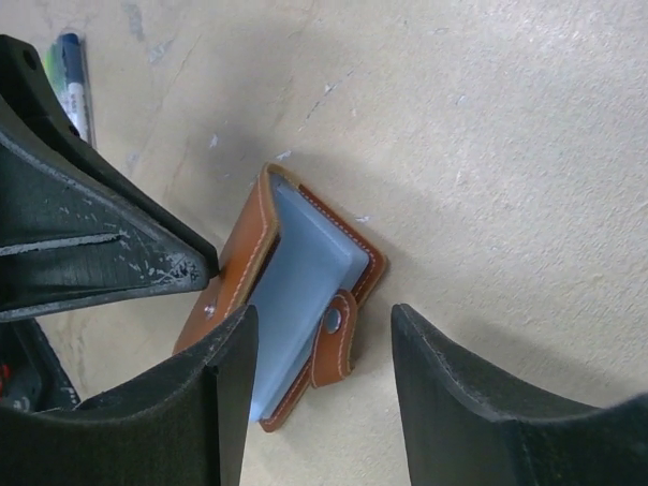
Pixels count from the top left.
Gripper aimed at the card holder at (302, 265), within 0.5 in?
no
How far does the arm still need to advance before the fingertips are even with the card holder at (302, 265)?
roughly 40 mm
